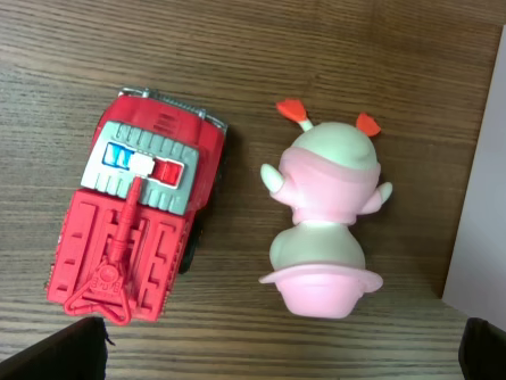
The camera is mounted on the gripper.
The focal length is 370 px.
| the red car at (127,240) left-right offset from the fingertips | 6 cm left |
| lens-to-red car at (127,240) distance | 14 cm |
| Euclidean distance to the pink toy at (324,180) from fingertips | 10 cm |
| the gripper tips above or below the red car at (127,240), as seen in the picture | below |
